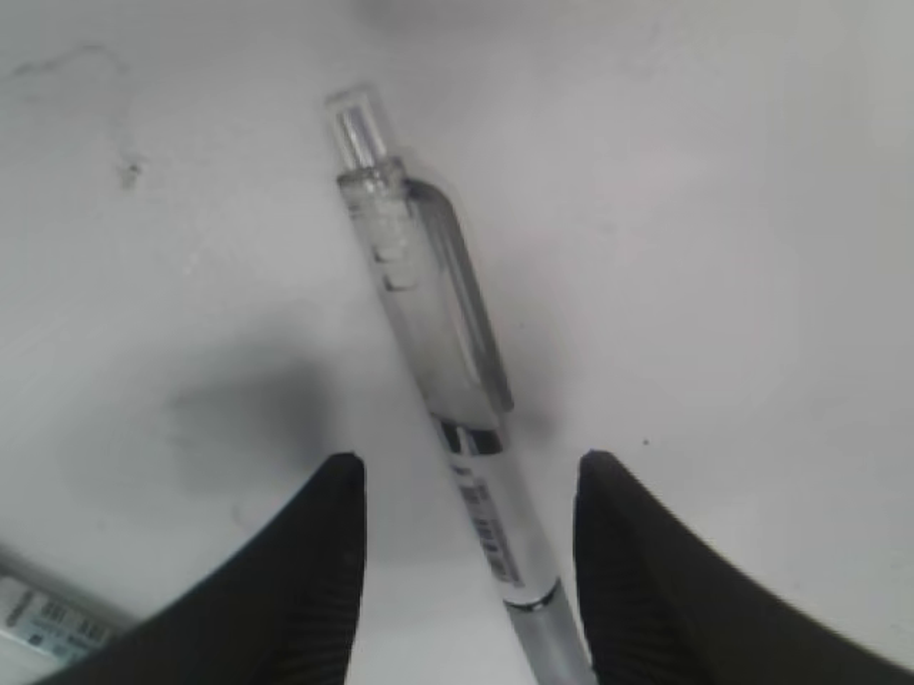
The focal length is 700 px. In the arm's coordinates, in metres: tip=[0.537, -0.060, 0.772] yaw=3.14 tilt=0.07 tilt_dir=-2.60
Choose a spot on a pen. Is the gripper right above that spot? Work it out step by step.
Pen: at (404, 220)
Spot straight below the gripper: (469, 496)
Offset right in the picture ≈ -0.010 m
Offset up in the picture ≈ 0.048 m
Picture right, in the arm's axes = (cos(yaw), sin(yaw)) = (cos(3.14), sin(3.14)) = (-1.000, 0.002)
Picture up, in the arm's axes = (-sin(yaw), cos(yaw)) = (-0.002, -1.000)
Move = offset right · picture right + offset up · picture up = -0.010 · (-1.000, 0.002) + 0.048 · (-0.002, -1.000) = (0.010, -0.048) m
Target = tip + move = (0.537, -0.060) + (0.010, -0.048) = (0.547, -0.108) m
Distance to move = √(0.010² + (-0.048)²) = 0.049 m
Lined up (within 0.02 m)? 0.049 ≥ 0.02, so no
